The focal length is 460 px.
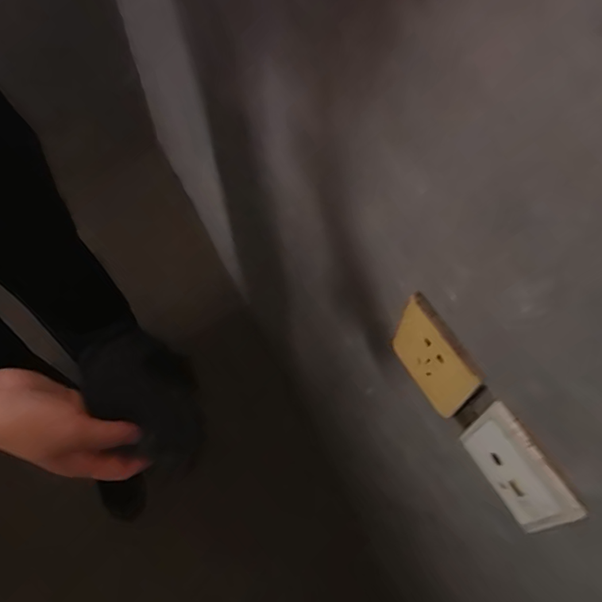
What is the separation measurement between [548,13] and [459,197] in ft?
0.354

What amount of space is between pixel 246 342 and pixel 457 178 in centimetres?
97.3

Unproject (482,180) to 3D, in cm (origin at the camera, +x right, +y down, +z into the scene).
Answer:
(10.1, -6.7, 25.8)

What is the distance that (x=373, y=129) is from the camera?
1.115ft

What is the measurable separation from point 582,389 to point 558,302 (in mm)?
51

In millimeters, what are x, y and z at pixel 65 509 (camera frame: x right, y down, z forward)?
(-693, 614, 1323)

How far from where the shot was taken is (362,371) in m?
0.592

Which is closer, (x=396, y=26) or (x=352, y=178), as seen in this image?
(x=396, y=26)

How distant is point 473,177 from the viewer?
264mm

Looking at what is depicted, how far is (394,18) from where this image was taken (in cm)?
26.5

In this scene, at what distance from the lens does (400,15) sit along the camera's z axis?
0.260 meters

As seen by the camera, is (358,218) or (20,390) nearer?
(20,390)

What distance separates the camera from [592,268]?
213 millimetres

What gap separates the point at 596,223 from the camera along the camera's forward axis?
0.660 ft

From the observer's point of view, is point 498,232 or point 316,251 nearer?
point 498,232

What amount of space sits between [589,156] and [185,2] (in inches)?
26.57

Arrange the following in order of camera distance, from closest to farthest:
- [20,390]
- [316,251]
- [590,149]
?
[590,149]
[20,390]
[316,251]

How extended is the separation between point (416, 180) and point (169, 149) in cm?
141.2

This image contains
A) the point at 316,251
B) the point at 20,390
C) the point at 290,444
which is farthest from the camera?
the point at 290,444

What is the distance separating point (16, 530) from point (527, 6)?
59.01 inches

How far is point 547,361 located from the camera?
0.266 m

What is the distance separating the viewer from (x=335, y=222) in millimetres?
475

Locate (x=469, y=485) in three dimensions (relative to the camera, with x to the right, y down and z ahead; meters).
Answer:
(0.158, 0.173, 0.430)
